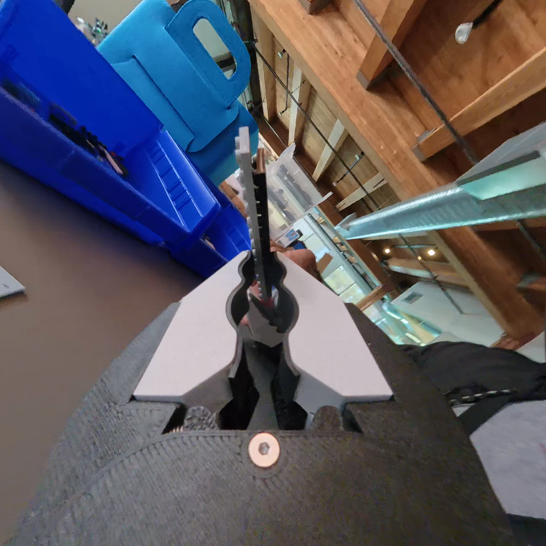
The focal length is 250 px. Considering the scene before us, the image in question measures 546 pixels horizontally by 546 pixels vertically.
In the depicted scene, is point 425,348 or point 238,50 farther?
point 238,50

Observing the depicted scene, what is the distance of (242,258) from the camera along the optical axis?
0.123 meters

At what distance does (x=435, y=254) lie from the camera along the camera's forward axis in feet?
16.175

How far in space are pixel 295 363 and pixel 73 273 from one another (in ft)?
0.639

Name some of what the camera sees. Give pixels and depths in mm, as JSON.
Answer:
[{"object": "thin Lego assembly", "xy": [257, 191], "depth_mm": 105}, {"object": "dark table", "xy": [60, 321], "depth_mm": 148}, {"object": "light-blue handled case", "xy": [184, 77], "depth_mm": 522}]

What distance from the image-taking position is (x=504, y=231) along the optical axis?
11.517 ft

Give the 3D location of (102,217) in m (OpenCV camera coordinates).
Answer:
(-0.190, -0.061, 0.273)

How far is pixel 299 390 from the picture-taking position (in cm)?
7.1

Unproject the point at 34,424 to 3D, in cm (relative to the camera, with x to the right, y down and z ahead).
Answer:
(-10.5, 6.7, 10.5)

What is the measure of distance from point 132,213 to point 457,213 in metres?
3.078

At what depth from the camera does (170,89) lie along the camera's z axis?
0.524 metres

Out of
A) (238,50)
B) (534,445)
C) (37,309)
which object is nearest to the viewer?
(37,309)

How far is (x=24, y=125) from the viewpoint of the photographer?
0.593 feet

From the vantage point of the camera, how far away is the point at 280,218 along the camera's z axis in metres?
1.781

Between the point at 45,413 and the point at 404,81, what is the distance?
14.422 feet

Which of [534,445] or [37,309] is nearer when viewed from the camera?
[37,309]

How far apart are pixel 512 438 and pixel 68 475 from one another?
0.342 m

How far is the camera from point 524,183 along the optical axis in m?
1.749
